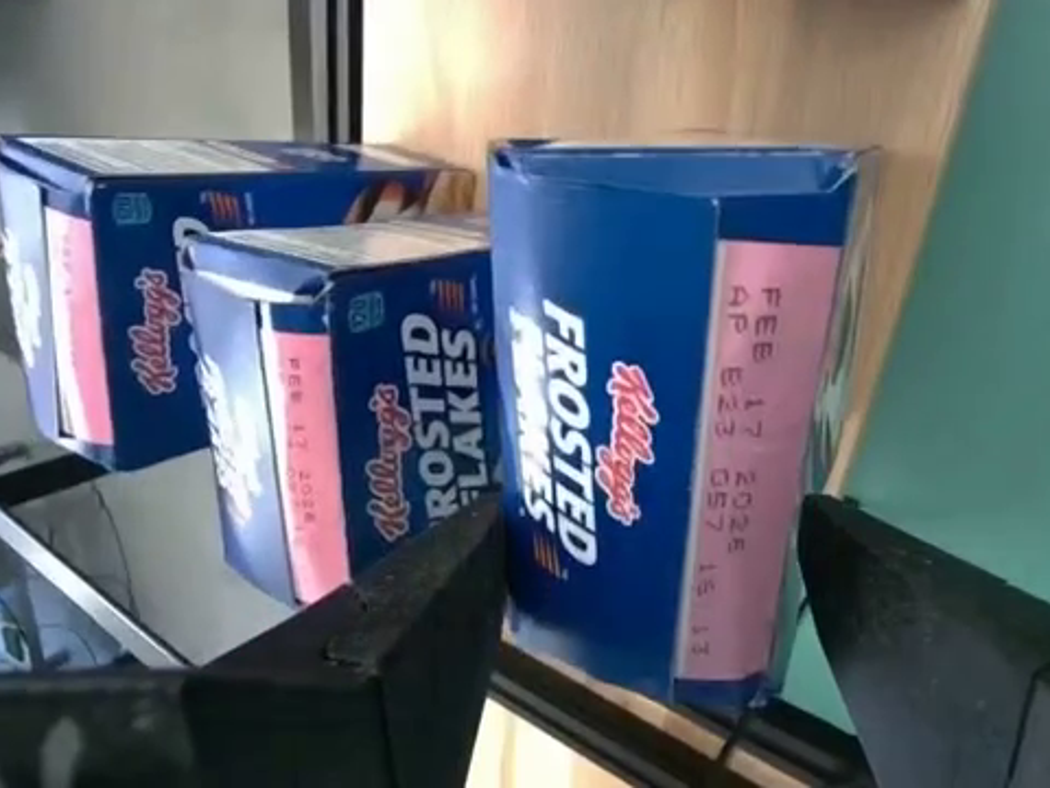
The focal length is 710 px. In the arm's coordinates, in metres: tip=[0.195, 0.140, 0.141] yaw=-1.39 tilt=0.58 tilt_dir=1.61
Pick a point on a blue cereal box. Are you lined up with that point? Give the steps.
Blue cereal box: at (108, 200)
Spot straight below the gripper: (658, 524)
Gap right in the image ≈ -0.120 m
Gap up in the image ≈ 0.049 m
Image right, in the arm's axes = (cos(yaw), sin(yaw)) = (cos(-1.39), sin(-1.39)) = (0.180, -0.984)
Image up, in the arm's axes = (-sin(yaw), cos(yaw)) = (0.984, 0.180)
Move = gap right × image right + gap up × image up = -0.120 × (0.180, -0.984) + 0.049 × (0.984, 0.180) = (0.027, 0.127) m
Target = tip + move = (0.195, 0.140) + (0.027, 0.127) = (0.222, 0.267) m
Length of the move = √(0.027² + 0.127²) = 0.130 m
Lined up (within 0.02 m)? 0.130 ≥ 0.02, so no
